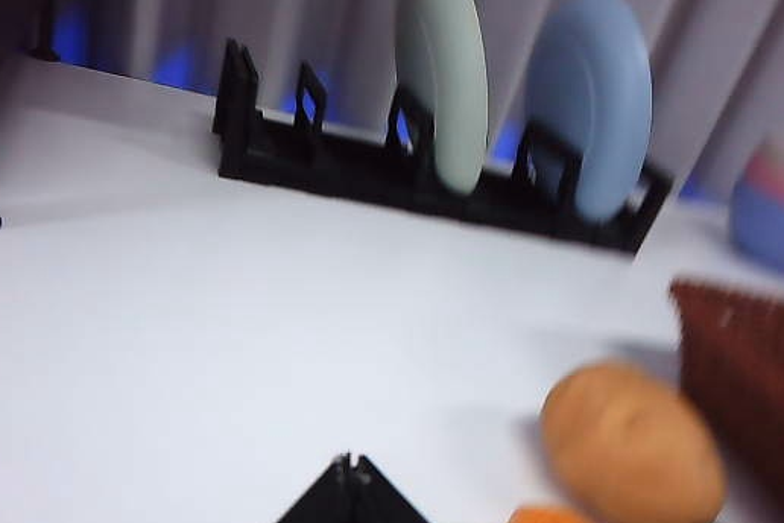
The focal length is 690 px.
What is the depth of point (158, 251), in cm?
41.2
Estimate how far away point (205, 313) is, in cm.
37.1
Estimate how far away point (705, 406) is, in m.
0.42
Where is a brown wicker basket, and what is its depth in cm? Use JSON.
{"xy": [768, 408], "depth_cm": 36.3}
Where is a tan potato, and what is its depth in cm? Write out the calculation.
Location: (629, 444)
Edges: (583, 504), (686, 400)
Apparent size = sqrt((686 - 583)^2 + (504 - 400)^2) = 146 px
Actual size: about 6.6 cm
Distance = focal length * actual size / apparent size = 690 * 6.6 / 146 = 31.2 cm
